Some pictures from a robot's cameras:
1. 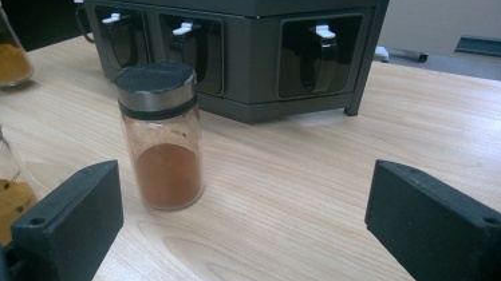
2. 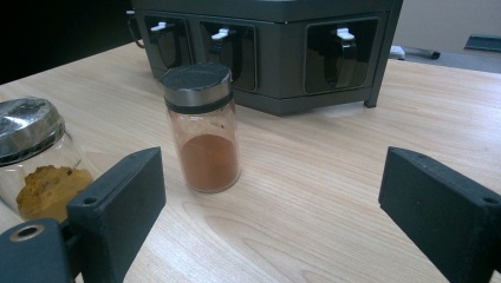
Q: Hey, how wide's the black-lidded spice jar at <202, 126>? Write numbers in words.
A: Six centimetres
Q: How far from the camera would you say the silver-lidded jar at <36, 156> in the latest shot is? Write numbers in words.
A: Twenty centimetres
